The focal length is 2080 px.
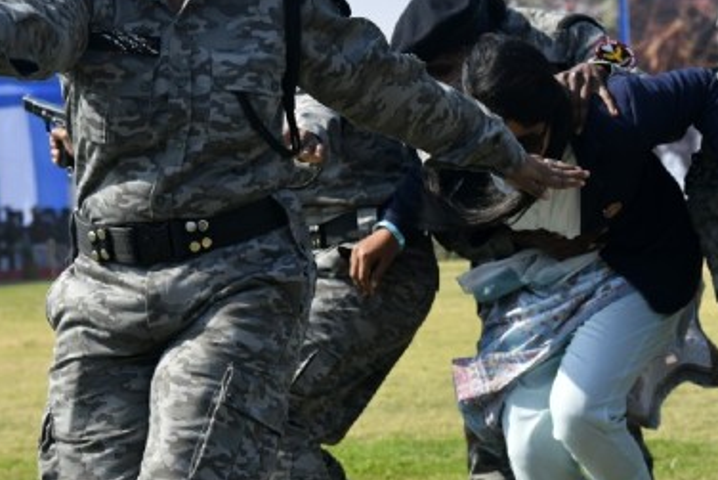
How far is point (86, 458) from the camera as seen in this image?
4.52 metres

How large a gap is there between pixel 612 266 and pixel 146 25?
1.80 m

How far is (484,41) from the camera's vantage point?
569cm

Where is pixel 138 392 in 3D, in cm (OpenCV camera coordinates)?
(-49, 34, 458)

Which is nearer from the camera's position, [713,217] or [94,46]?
[94,46]

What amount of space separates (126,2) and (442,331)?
15815mm

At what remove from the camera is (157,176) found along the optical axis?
4.50m

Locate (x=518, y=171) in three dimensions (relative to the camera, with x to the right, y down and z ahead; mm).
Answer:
(386, -166, 5062)

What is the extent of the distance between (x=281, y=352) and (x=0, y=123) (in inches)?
1598

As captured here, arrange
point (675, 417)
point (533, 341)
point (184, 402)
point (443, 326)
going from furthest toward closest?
point (443, 326) → point (675, 417) → point (533, 341) → point (184, 402)

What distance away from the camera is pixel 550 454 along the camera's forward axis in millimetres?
5638

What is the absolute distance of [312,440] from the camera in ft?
19.9

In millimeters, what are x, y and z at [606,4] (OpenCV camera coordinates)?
(5407, -5133, 45819)

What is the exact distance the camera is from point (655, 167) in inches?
233

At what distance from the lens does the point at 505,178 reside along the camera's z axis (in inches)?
202

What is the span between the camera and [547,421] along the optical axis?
18.6 ft

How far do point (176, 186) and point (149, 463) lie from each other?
612 mm

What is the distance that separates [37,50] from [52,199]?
41.1 metres

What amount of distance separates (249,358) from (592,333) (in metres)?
1.51

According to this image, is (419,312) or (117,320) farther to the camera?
(419,312)

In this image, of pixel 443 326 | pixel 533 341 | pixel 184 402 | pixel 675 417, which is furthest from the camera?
pixel 443 326

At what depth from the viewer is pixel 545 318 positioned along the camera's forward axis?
5.79 m

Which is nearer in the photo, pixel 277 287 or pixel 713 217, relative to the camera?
pixel 277 287
